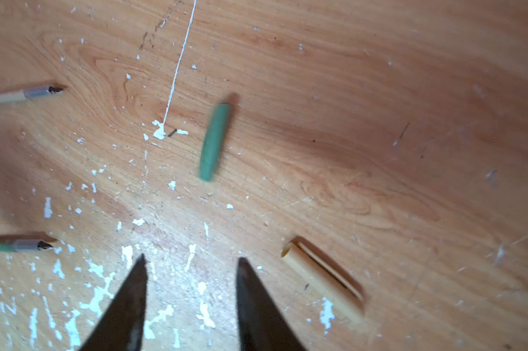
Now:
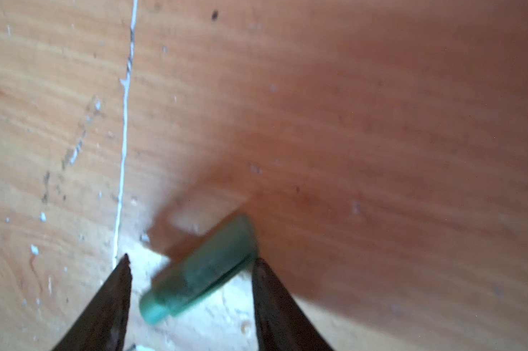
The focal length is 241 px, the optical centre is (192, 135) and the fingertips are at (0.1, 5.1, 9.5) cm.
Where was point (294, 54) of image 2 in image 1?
out of view
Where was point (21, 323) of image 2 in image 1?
[109, 122]
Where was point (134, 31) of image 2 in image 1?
out of view
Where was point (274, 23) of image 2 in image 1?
out of view
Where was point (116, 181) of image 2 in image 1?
[183, 36]
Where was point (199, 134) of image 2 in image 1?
[230, 12]
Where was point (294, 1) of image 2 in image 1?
out of view
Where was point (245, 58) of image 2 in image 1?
out of view
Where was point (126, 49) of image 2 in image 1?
out of view
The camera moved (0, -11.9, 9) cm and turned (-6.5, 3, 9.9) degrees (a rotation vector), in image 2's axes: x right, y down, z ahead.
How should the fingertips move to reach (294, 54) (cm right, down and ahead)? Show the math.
Match in image 1: out of view, so can't triangulate
Depth by eye ≈ 8.5 cm
Right of the camera ≈ 3.6 cm
Down from the camera ≈ -2.7 cm
Offset = (right, down, depth) − fingertips = (3.6, -2.7, 8.5) − (0.1, 5.1, 9.5) = (3.5, -7.8, -1.0) cm
Between the fingers? no
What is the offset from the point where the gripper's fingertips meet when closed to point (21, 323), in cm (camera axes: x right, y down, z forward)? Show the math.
Match in image 1: (109, 122)
Lens distortion: small
With the camera's turn undone = (109, 122) rotated by (6.5, -3, -9.9) degrees = (90, 110)
Disparity in y = 110 − 323 = -213 px
Pixels from centre = 110 − 135 = -25 px
Depth = (focal length × move down − pixels from centre × move ahead) / disparity = (241 × (-11.9) − (-25) × 9) / (-213) = (-2867.9 − (-225)) / (-213) = -2642.9 / (-213) = 12.4 cm
Right of the camera ≈ -8.8 cm
Down from the camera ≈ 9.0 cm
Offset = (right, down, depth) − fingertips = (-8.8, 9.0, 12.4) − (0.1, 5.1, 9.5) = (-8.9, 3.9, 2.9) cm
Between the fingers? no
